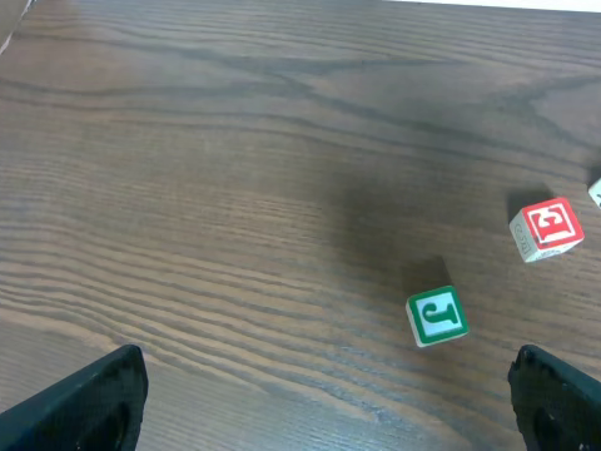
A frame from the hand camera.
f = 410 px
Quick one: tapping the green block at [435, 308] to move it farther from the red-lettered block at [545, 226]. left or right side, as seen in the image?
right
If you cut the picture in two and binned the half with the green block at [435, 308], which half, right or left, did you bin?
right
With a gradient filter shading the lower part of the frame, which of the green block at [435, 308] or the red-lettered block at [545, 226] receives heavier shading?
the green block
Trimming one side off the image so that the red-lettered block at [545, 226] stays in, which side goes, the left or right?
left
